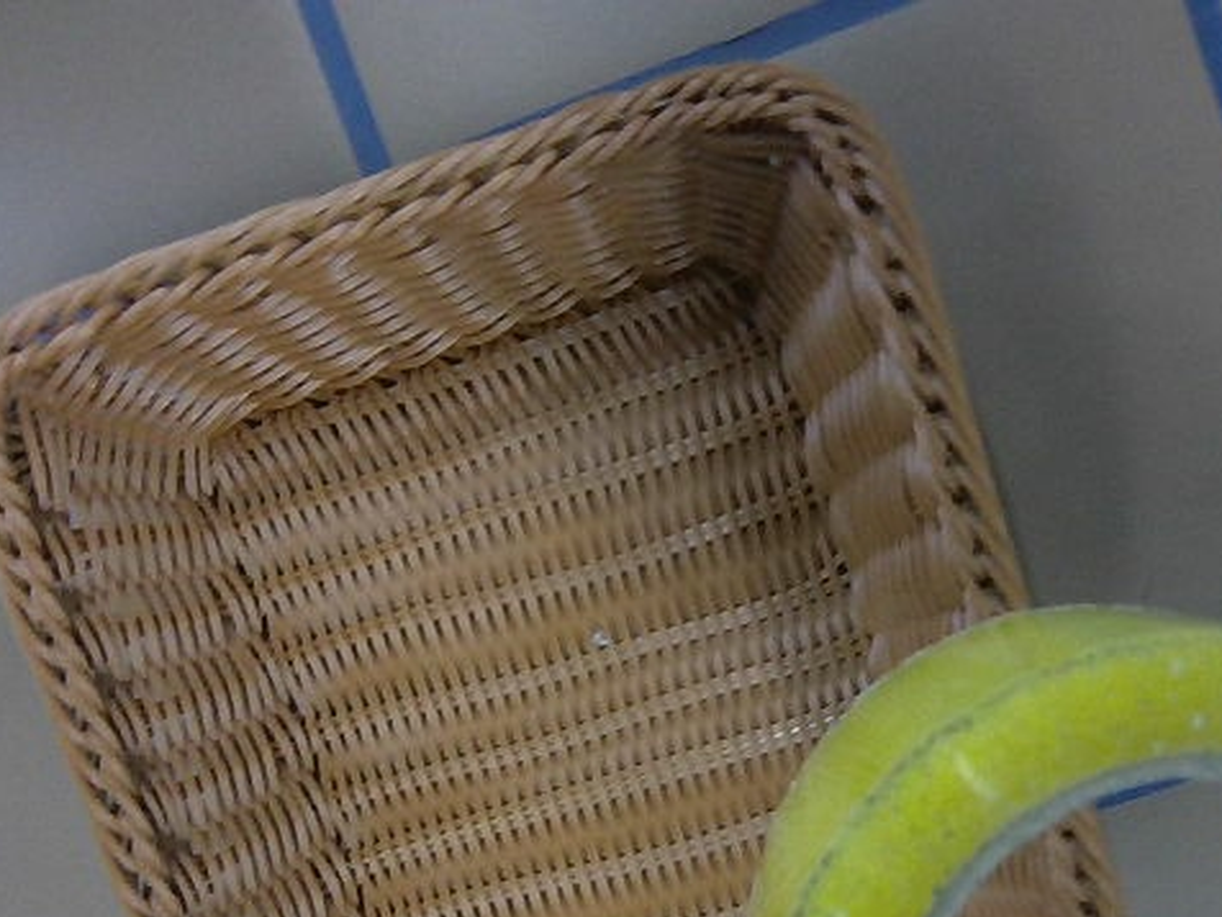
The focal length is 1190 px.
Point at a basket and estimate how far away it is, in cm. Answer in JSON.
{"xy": [60, 643], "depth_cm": 28.9}
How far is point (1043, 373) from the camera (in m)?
0.340
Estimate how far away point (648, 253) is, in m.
0.322
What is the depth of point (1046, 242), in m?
0.337
